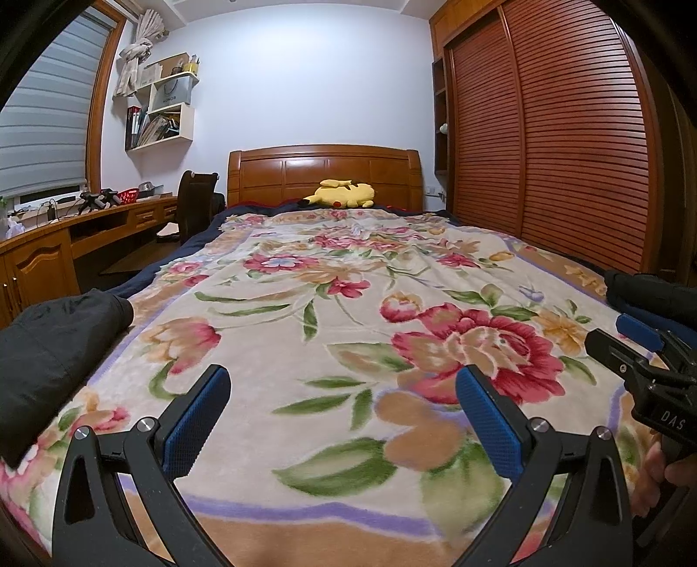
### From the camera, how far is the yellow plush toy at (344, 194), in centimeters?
160.2 cm

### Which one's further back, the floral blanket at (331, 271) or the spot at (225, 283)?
the floral blanket at (331, 271)

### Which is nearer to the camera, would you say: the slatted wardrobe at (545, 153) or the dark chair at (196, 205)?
the slatted wardrobe

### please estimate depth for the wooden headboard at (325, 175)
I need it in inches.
68.2 in

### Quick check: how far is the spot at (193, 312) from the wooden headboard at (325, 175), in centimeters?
156.7 cm

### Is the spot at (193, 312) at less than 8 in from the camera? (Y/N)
N

